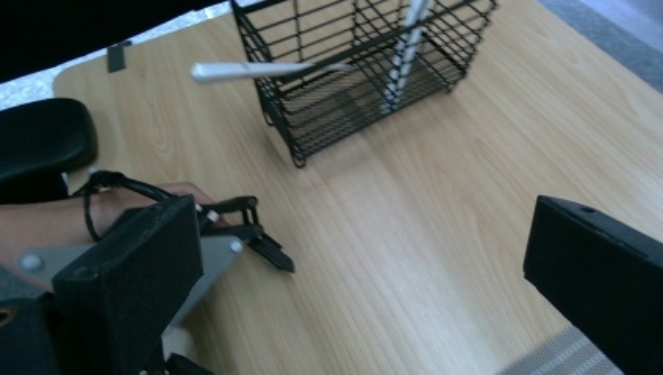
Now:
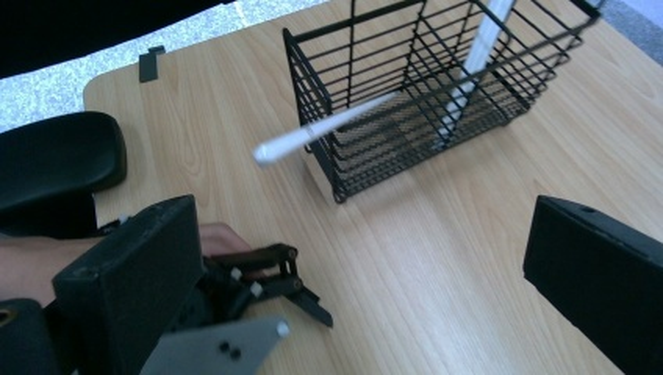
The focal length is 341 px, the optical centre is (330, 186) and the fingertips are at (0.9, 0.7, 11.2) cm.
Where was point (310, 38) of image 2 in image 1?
[257, 9]
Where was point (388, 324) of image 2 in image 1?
[346, 269]
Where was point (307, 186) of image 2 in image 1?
[269, 155]
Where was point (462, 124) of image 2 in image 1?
[406, 90]
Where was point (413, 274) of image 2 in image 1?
[368, 224]
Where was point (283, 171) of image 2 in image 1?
[247, 144]
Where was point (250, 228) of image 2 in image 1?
[217, 194]
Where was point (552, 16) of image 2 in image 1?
out of view
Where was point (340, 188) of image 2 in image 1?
[295, 147]
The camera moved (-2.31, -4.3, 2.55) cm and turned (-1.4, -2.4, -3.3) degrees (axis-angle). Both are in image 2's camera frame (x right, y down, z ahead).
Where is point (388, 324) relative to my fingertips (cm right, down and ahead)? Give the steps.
In image 1: (346, 269)
Lens distortion: small
With the camera's turn undone = (346, 269) rotated by (1.4, 2.4, 3.3) degrees = (356, 262)
Shift in y = 262 - 324 = -62 px
Pixels from centre = 262 - 186 = 76 px
Depth = (focal length * move down - pixels from centre * move ahead) / shift = (341 * (-4.3) - 76 * 2.55) / (-62) = (-1466.3 - 193.8) / (-62) = -1660.1 / (-62) = 26.8 cm
Right of the camera = (x - centre x) * depth / focal length = (388 - 330) * 26.8 / 341 = 4.6 cm
Down from the camera = (y - centre y) * depth / focal length = (324 - 186) * 26.8 / 341 = 10.8 cm
From the fingertips = (right, down, depth) - fingertips = (4.6, 10.8, 26.8) - (0.9, 0.7, 11.2) = (3.7, 10.1, 15.6) cm
If I closed now, would that point be between the fingertips? no
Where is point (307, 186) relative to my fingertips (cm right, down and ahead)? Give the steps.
In image 1: (269, 155)
Lens distortion: small
With the camera's turn undone = (269, 155) rotated by (1.4, 2.4, 3.3) degrees = (286, 144)
Shift in y = 144 - 186 = -42 px
Pixels from centre = 144 - 186 = -42 px
Depth = (focal length * move down - pixels from centre * move ahead) / shift = (341 * (-4.3) - (-42) * 2.55) / (-42) = (-1466.3 - (-107.1)) / (-42) = -1359.2 / (-42) = 32.4 cm
Right of the camera = (x - centre x) * depth / focal length = (307 - 330) * 32.4 / 341 = -2.2 cm
Down from the camera = (y - centre y) * depth / focal length = (186 - 186) * 32.4 / 341 = 0.0 cm
From the fingertips = (right, down, depth) - fingertips = (-2.2, 0.0, 32.4) - (0.9, 0.7, 11.2) = (-3.1, -0.7, 21.2) cm
If I closed now, would that point be between the fingertips? no
